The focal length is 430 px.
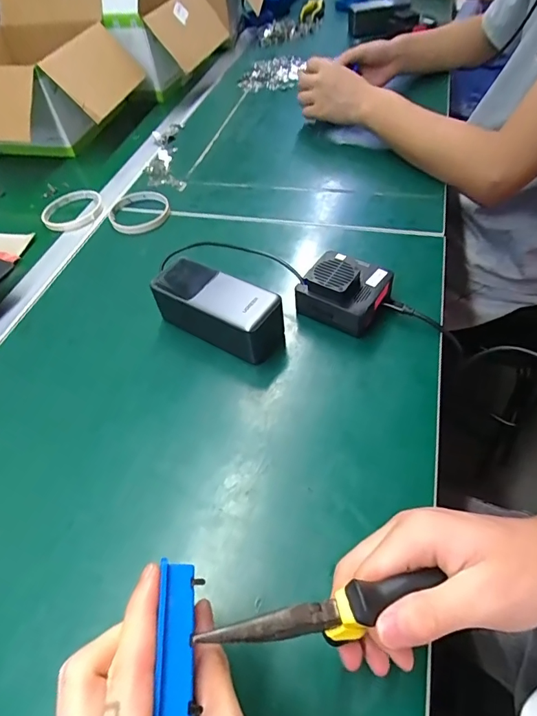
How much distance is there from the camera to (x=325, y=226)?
538mm

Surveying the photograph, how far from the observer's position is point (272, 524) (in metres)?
0.317

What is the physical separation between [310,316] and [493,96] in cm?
39.3

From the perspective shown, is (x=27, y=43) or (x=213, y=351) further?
(x=27, y=43)

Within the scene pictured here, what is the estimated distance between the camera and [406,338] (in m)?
0.413

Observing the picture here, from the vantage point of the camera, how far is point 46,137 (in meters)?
0.670

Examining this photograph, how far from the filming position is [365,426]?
0.363 m

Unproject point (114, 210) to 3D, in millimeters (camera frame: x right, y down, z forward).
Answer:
(-208, -199, 578)

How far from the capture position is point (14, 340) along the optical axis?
449 millimetres

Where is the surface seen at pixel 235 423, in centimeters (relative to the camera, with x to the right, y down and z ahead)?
(-2.8, 5.6, 37.1)

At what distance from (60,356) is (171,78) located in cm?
58.8

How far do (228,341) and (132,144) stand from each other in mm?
498

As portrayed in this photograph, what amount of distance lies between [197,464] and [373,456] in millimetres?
144

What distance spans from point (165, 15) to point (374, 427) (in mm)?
827

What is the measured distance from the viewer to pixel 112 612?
0.293 m

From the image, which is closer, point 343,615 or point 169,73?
point 343,615

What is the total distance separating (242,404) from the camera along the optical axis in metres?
0.384

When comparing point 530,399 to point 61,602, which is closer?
point 61,602

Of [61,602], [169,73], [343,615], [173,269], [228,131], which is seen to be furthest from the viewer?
[169,73]

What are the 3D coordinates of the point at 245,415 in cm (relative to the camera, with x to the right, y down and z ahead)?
(-2.0, 5.0, 37.6)

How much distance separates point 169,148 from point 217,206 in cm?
18.7

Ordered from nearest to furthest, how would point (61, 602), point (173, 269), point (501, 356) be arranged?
point (61, 602) → point (173, 269) → point (501, 356)

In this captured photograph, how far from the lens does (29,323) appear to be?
454mm
